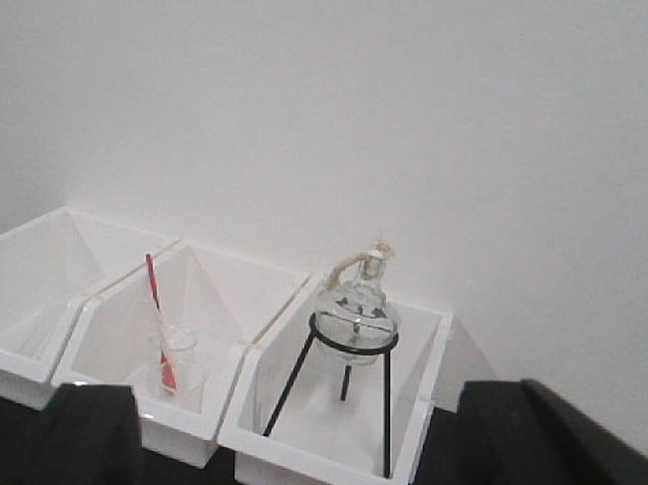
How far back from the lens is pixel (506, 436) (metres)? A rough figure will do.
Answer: 0.10
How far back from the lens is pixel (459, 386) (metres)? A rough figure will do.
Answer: 0.74
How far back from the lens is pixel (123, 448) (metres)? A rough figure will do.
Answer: 0.11
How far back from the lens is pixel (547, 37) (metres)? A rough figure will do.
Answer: 0.61
